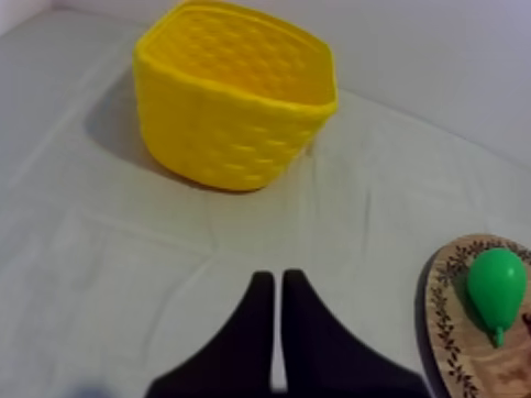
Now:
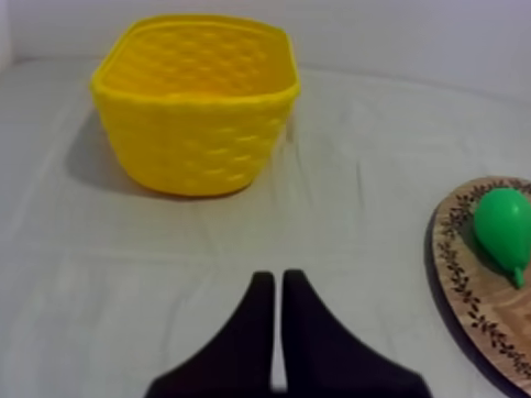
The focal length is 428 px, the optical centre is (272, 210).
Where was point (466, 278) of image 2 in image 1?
[451, 327]
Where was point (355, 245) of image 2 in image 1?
[352, 271]
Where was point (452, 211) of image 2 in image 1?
[449, 260]
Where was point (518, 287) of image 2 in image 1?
[497, 346]
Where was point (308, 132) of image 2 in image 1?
[327, 150]
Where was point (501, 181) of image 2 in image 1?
[499, 242]
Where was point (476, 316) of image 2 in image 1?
[454, 364]
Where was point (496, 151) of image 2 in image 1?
[500, 211]
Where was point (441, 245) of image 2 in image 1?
[433, 290]
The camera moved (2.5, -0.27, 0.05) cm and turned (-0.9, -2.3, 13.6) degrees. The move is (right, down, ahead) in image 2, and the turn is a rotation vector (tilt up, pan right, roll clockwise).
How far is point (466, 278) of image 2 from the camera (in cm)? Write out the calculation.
Same point in image 1: (451, 327)
Lens distortion: too large to triangulate
Depth by eye ≈ 36.5 cm
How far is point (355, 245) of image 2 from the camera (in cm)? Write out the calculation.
Same point in image 1: (352, 271)
Lens distortion: small
With the camera's turn undone = (352, 271) rotated by (0.9, 2.3, -13.6) degrees = (381, 242)
Parallax in x = 381 − 355 = 26 px
Pixels from centre = 381 − 272 = 109 px
Depth = (focal length × move right − pixels from centre × move ahead) / parallax = (428 × 2.5 − 109 × 0.05) / 26 = (1070 − 5.45) / 26 = 1064.55 / 26 = 40.9 cm
